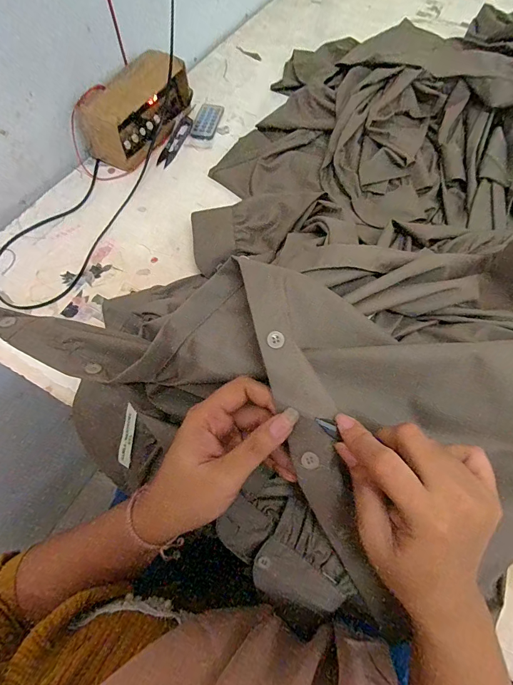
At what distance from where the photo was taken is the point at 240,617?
0.27 metres

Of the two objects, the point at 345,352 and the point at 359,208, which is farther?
the point at 359,208

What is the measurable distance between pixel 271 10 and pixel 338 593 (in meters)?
1.04

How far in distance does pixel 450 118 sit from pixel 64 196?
570 mm

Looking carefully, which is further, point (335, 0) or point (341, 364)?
point (335, 0)

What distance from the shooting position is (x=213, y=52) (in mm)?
688

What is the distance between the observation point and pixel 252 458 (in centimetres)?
23.3

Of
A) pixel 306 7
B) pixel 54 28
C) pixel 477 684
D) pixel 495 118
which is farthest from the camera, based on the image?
pixel 306 7

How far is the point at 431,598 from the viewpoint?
0.691ft

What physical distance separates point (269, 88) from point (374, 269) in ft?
1.70

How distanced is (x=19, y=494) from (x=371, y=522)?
80.2cm

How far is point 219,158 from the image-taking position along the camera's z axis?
1.865 ft

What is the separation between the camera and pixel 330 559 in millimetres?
317

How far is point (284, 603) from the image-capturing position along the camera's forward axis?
0.32 metres

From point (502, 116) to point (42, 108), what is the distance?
2.039 feet

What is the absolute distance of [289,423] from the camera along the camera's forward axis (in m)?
0.24

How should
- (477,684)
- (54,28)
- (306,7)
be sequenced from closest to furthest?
(477,684)
(54,28)
(306,7)

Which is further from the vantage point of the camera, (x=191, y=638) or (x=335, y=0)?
(x=335, y=0)

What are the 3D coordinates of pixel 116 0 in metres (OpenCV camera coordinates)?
(-0.195, -0.476, 0.500)

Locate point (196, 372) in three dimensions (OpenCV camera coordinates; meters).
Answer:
(-0.050, 0.025, 0.298)

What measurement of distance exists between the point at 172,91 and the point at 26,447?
71.3 centimetres

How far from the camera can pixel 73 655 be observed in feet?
0.73

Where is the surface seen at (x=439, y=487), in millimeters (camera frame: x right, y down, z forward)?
(103, 82, 202)
